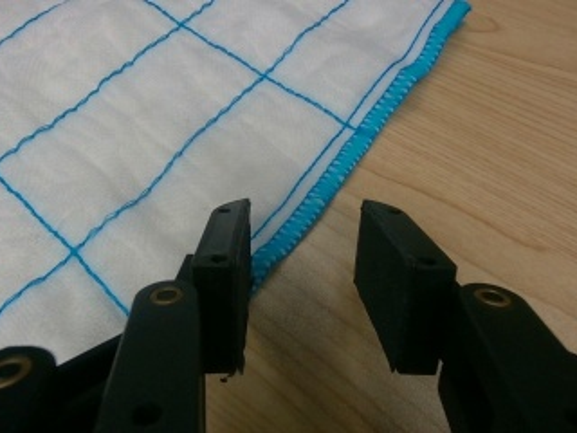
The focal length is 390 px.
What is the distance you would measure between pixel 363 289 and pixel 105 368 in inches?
2.63

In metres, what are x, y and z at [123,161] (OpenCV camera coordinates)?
(-0.055, -0.018, 0.127)

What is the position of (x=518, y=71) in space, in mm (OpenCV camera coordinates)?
(92, -58, 161)

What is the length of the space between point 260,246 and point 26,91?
107 mm

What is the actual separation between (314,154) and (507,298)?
7.8cm

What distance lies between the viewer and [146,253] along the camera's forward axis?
0.11 m

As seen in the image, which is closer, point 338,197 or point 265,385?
point 265,385

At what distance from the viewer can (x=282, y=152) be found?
0.439ft

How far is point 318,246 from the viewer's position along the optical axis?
0.12m

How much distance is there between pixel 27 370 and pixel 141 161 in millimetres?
86

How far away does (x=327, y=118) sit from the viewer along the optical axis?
14.2 cm

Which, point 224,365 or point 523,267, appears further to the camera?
point 523,267

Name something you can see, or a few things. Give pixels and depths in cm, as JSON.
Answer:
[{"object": "cloth", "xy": [65, 116], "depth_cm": 13.5}]

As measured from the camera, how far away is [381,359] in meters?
0.10

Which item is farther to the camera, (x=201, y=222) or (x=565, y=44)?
(x=565, y=44)

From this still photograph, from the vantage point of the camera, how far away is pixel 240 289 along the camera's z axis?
0.247ft

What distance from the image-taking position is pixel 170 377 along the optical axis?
50 mm

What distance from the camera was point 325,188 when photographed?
12.8 centimetres
